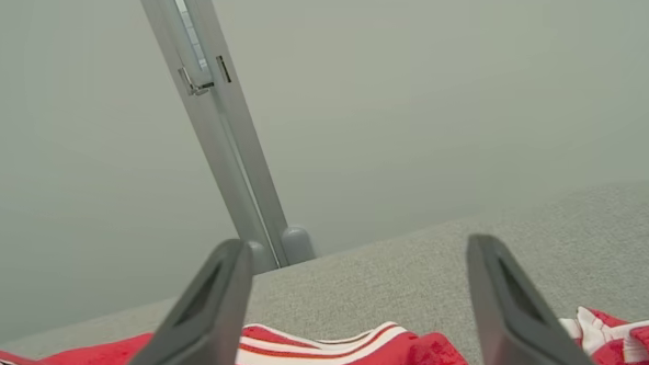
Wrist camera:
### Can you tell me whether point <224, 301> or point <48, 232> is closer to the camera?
Point <224, 301>.

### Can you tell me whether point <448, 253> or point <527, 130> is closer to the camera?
Point <448, 253>.

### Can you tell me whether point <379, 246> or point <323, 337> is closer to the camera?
Point <323, 337>.

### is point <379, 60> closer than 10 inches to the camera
No.

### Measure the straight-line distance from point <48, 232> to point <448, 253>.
21.7 inches.

